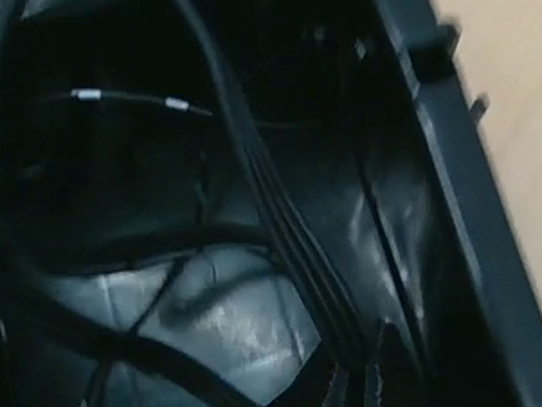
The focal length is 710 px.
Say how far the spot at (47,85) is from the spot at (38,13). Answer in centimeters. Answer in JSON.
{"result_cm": 2.0}
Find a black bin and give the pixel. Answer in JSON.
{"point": [503, 299]}
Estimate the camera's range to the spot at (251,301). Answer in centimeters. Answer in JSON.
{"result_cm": 18.0}
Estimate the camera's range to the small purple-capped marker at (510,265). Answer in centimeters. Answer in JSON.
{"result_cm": null}
